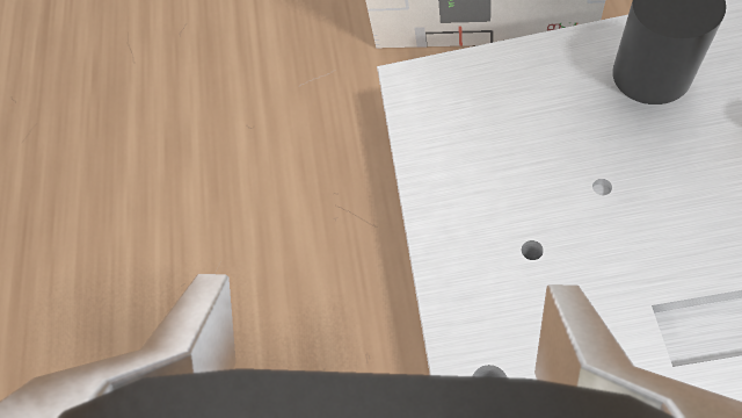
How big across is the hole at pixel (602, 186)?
7 mm.
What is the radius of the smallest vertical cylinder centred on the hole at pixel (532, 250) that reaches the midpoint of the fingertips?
72 mm.
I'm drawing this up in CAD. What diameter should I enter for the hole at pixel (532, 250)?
8 mm.
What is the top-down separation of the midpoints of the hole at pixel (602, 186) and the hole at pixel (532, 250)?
38 mm.
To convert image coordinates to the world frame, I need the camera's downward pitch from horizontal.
63°.
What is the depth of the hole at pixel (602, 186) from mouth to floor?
5 mm.
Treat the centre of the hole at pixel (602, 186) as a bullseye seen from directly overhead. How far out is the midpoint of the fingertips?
109 mm.
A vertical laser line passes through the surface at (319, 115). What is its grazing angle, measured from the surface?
90°.
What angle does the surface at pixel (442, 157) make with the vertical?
90°.
